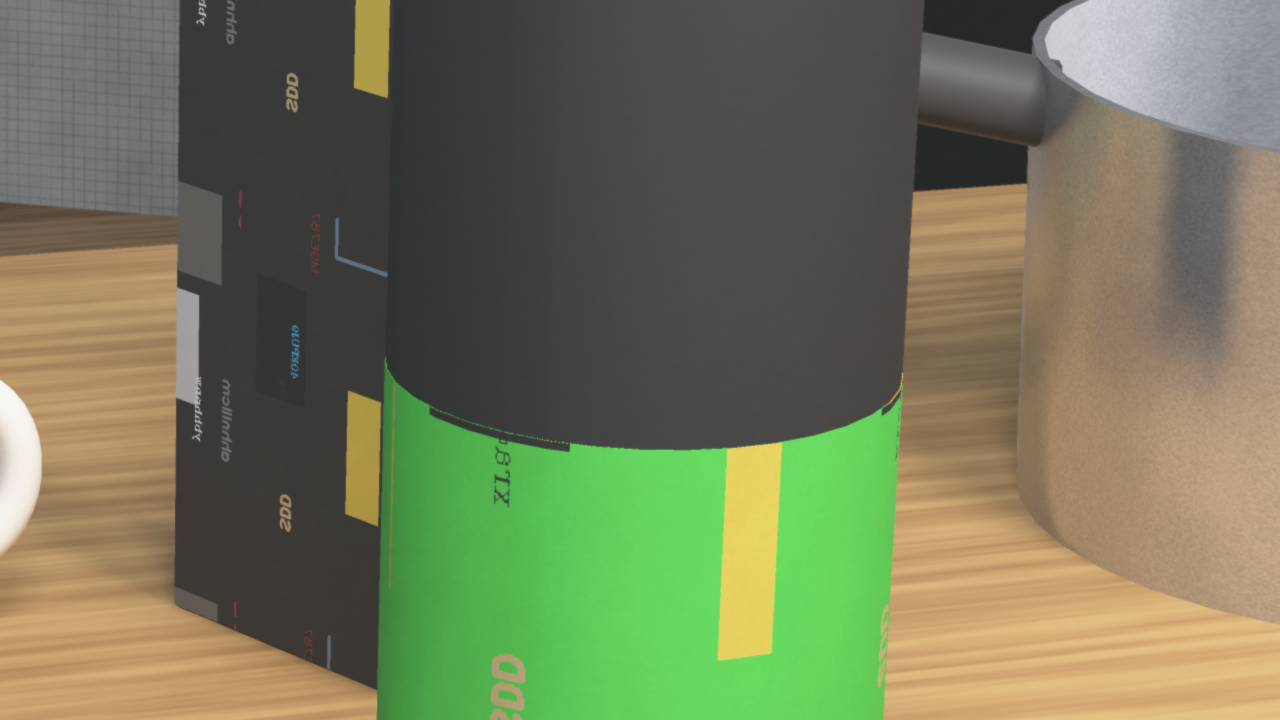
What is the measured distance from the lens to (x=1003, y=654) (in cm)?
113.0

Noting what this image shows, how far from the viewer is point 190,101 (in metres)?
1.097

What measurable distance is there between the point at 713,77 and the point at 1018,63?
42.7 centimetres

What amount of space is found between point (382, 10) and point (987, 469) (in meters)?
0.270

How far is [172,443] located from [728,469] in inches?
18.61

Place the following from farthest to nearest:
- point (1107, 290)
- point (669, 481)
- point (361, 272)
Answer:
point (1107, 290) → point (361, 272) → point (669, 481)

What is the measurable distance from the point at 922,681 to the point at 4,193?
2950mm

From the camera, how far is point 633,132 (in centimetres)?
77.3

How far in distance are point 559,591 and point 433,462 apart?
31 millimetres

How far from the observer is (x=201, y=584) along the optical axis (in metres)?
1.130

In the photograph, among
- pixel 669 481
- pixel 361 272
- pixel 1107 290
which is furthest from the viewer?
pixel 1107 290

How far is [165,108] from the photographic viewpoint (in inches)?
155.57

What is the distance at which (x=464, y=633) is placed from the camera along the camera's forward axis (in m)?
0.811

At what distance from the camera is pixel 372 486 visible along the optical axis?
1081 mm

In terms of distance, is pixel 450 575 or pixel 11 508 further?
pixel 11 508

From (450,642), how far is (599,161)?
0.091 m

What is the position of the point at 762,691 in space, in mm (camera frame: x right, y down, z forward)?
(20, 55, 809)

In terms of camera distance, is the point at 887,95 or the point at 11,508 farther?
the point at 11,508

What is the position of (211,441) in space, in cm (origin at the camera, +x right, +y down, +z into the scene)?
(-9.8, 1.9, 111.6)

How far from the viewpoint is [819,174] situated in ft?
2.573

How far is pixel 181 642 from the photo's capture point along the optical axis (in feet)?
3.667

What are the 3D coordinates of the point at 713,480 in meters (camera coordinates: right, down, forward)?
(0.012, 0.020, 0.793)

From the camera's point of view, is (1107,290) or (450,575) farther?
(1107,290)
